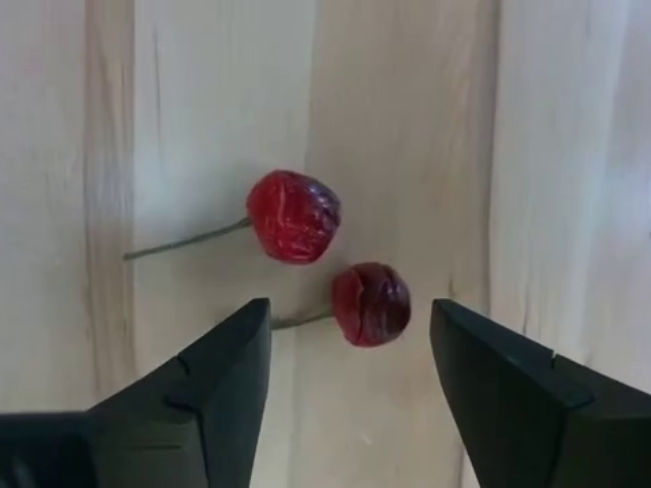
Seen from the camera, the spot at (x=354, y=137) lies at a depth of 11.8 centimetres.
From the lens, the spot at (x=159, y=232) is about 11.6 centimetres away.
The 3D distance between the spot at (x=159, y=232) and the spot at (x=407, y=86) comes to 7.7 centimetres.
The distance from the camera to the spot at (x=495, y=41) is 11.9 centimetres.
The camera is separated from the spot at (x=407, y=86) by 11.8 centimetres.
The range from the camera to the spot at (x=318, y=60) is 11.4 centimetres.
The distance between the camera and the spot at (x=225, y=293) comes out to 12.0 centimetres.
